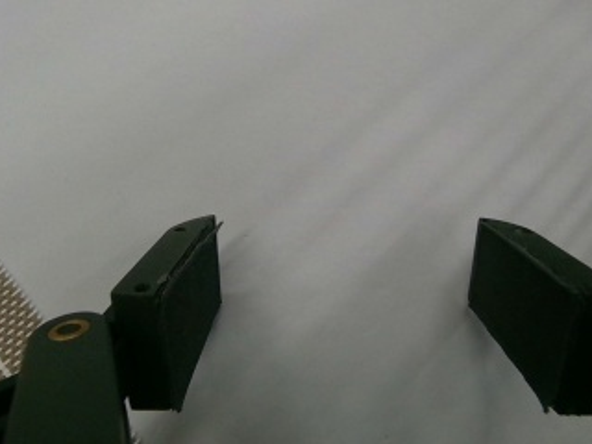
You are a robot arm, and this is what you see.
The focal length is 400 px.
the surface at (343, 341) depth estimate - 103 mm
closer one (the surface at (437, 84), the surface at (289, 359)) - the surface at (289, 359)
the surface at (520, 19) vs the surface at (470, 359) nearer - the surface at (470, 359)
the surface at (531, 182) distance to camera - 121 mm
